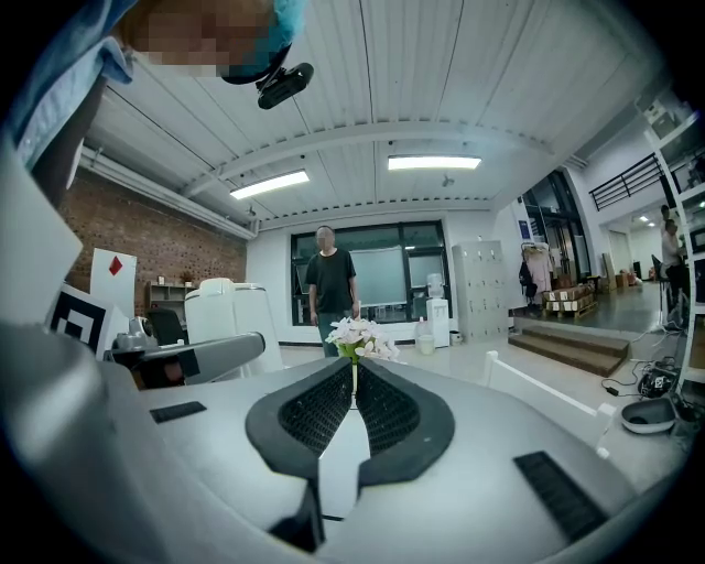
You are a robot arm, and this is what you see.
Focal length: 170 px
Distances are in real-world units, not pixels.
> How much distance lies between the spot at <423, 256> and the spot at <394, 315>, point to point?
1.44 metres.
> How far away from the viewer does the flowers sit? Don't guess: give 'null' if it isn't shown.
0.46 metres.
